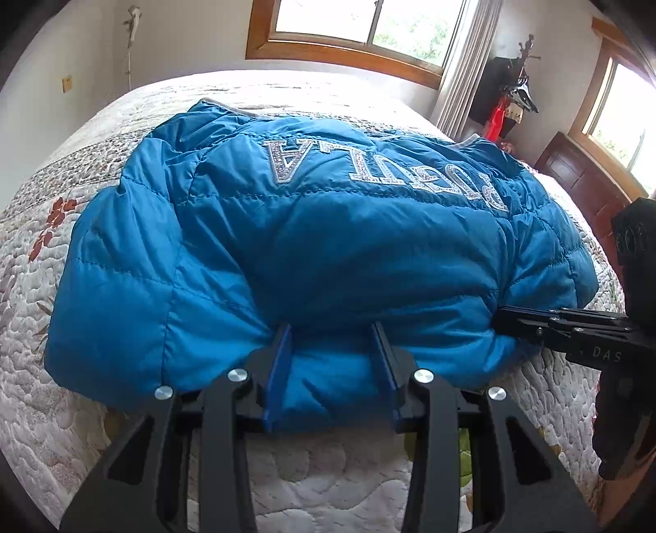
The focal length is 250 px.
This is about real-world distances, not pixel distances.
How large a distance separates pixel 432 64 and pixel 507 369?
2237 millimetres

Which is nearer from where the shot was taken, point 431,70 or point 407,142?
point 407,142

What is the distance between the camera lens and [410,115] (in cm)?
52.4

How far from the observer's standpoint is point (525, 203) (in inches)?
8.03

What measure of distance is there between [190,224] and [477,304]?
16.9 cm

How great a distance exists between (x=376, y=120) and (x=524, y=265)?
1.282 ft

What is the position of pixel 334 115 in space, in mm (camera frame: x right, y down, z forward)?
(10, -274, 387)

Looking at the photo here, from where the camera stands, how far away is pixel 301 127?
0.181 meters

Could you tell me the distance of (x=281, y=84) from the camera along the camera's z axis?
53.4cm

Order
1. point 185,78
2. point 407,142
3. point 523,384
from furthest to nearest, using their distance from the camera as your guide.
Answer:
point 185,78 > point 407,142 > point 523,384

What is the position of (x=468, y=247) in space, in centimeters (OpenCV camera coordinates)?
(8.5, -1.3, 13.8)

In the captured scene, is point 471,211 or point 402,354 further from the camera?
point 471,211

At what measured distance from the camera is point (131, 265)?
0.088 metres

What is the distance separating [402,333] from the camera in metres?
0.123

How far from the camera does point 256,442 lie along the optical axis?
9.9 centimetres

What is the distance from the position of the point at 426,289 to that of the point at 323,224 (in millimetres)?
63

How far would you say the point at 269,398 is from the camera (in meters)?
0.072
